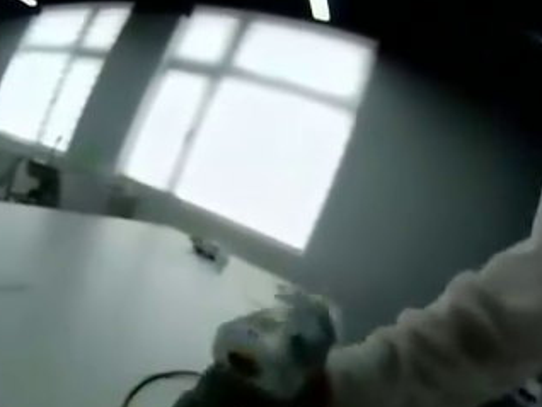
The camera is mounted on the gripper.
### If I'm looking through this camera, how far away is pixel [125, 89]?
It's 2887 millimeters away.

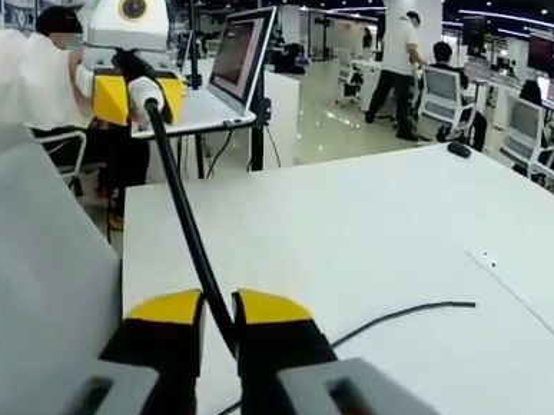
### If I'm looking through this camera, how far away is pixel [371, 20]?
It's 4900 millimeters away.

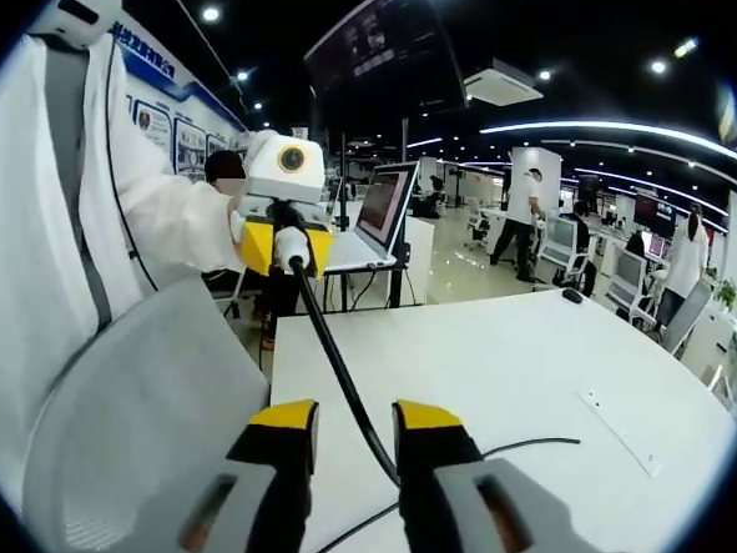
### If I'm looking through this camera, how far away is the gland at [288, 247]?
It's 155 millimeters away.

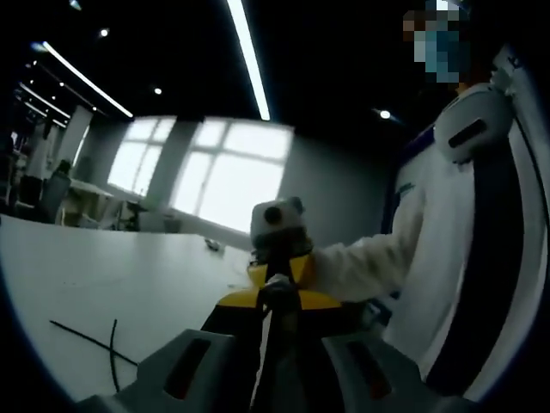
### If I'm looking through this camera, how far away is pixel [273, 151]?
It's 2633 millimeters away.

